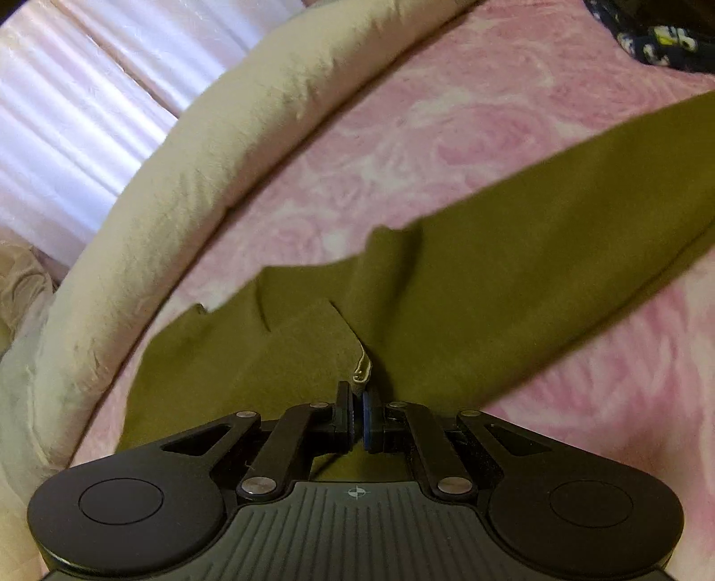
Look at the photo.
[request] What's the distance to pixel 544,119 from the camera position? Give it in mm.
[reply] The camera is 188 millimeters from pixel 544,119.
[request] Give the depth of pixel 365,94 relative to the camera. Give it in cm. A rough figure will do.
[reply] 34 centimeters from the camera.
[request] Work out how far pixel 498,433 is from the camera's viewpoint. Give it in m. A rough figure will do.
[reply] Roughly 0.08 meters from the viewpoint.
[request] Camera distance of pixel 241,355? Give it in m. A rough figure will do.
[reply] 0.25 meters from the camera.
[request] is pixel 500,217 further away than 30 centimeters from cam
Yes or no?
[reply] No
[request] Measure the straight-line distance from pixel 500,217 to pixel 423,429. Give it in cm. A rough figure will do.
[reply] Looks like 14 centimeters.
